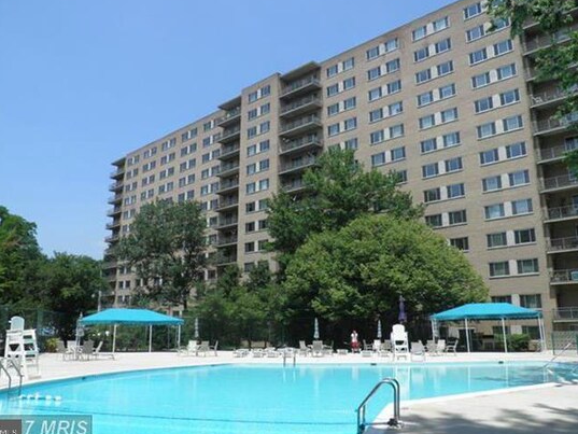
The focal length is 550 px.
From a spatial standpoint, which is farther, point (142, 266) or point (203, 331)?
point (142, 266)

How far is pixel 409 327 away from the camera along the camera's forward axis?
39.9m

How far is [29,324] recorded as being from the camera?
33.2m

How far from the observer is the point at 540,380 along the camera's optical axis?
53.5 ft

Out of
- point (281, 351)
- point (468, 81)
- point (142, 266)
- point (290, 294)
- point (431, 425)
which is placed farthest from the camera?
point (142, 266)

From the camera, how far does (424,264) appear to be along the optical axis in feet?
119

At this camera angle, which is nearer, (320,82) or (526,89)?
(526,89)

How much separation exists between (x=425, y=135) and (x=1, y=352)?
38.4m

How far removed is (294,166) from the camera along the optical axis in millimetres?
62184

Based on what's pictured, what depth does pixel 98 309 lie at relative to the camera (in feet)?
174

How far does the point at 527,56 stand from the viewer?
45.1 meters

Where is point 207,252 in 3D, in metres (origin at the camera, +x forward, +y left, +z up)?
(73.02, 10.81, -4.69)

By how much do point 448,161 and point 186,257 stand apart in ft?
101

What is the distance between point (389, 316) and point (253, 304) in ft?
41.1

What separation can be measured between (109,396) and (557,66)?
15121 millimetres

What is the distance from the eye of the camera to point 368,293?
36318 millimetres

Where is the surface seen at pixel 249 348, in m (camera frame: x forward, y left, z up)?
(41.23, 2.97, -9.79)

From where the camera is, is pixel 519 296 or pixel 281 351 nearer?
pixel 281 351

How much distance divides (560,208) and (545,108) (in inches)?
323

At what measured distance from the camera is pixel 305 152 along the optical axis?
6298 cm

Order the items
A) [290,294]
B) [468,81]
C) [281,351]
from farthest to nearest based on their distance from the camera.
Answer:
1. [468,81]
2. [290,294]
3. [281,351]

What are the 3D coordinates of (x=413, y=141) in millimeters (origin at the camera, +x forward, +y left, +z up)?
(51997, -11777, 7107)

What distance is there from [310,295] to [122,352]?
13393 mm
